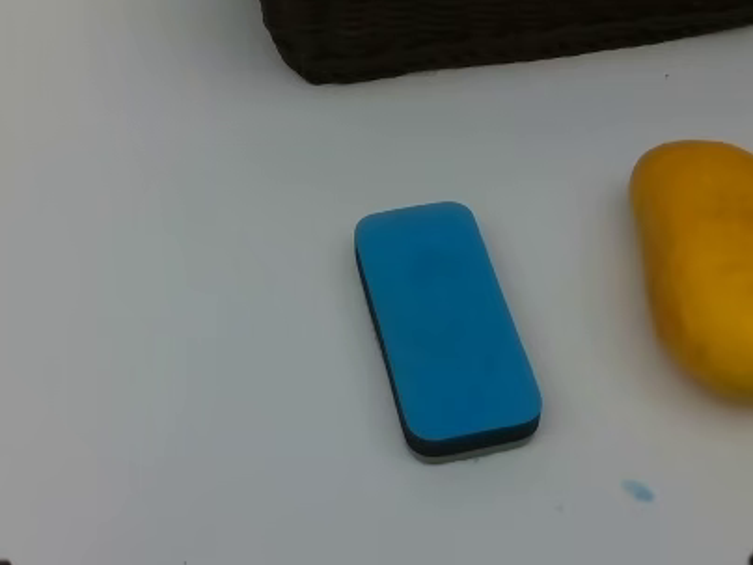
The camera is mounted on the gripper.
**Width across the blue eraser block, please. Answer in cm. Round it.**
For the blue eraser block, the width is 5 cm.

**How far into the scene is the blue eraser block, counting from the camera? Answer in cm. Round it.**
The blue eraser block has a depth from the camera of 42 cm.

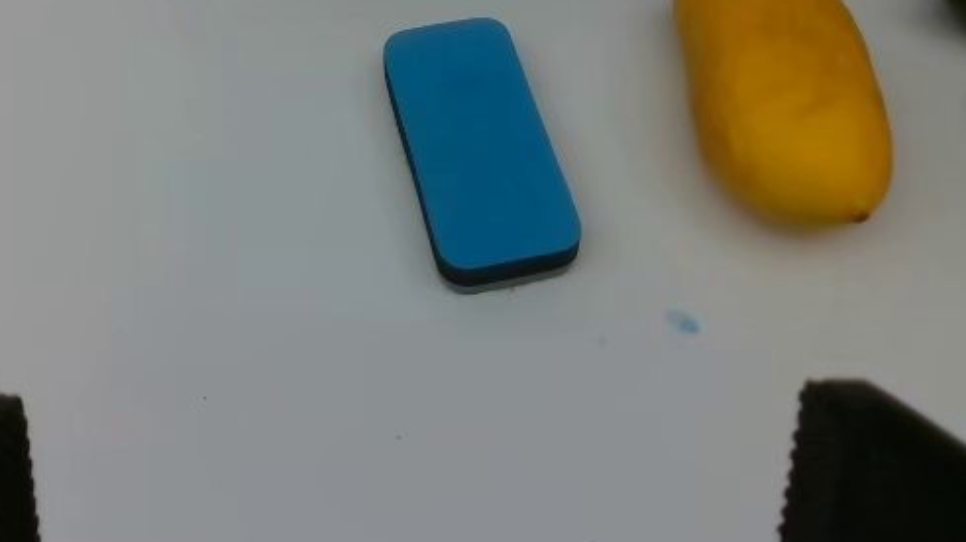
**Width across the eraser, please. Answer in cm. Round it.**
For the eraser, the width is 5 cm.

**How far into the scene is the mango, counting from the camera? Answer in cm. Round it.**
The mango has a depth from the camera of 39 cm.

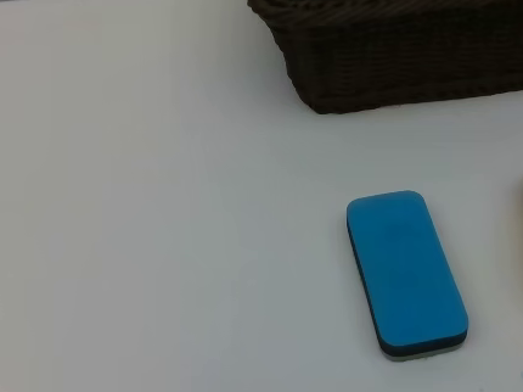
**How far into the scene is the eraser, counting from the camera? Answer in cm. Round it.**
The eraser has a depth from the camera of 42 cm.

